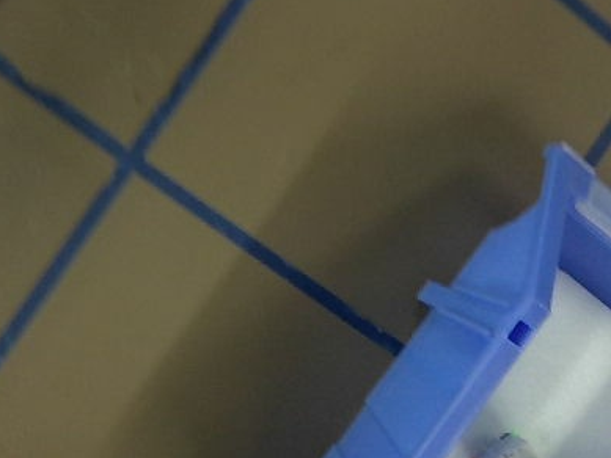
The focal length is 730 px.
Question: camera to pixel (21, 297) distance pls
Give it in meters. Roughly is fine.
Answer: 0.43 meters

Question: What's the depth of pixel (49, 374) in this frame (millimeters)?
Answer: 431 millimeters

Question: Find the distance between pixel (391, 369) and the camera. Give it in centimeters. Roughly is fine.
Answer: 45 centimeters

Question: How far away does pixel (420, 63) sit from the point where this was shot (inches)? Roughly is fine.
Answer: 18 inches

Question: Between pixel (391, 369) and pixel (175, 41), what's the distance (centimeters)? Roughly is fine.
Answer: 24 centimeters

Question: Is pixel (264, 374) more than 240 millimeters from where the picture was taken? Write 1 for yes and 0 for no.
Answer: 1

